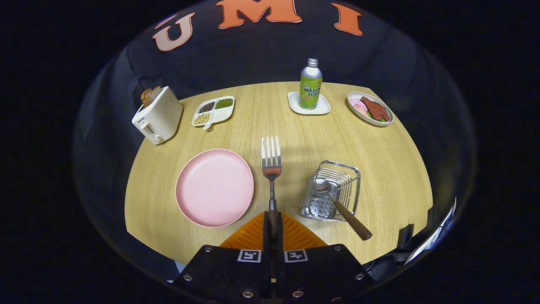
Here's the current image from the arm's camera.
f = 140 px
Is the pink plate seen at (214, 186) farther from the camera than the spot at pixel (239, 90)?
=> No.
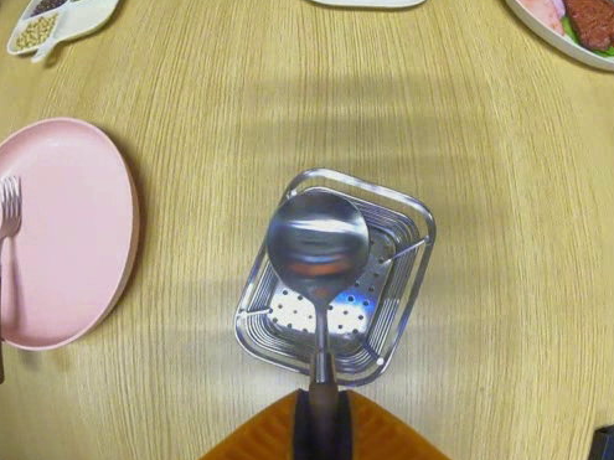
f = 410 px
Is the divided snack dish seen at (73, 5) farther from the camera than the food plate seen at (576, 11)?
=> Yes.
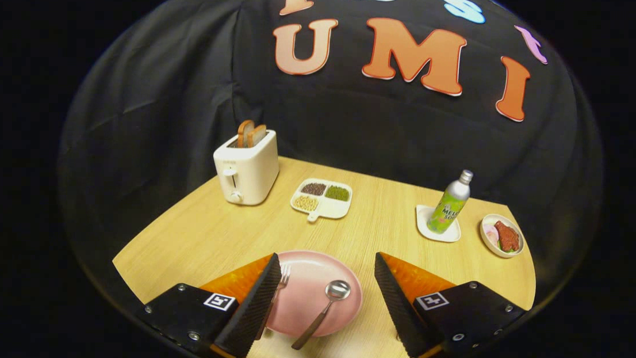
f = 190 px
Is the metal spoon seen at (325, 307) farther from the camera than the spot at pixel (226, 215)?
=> No.
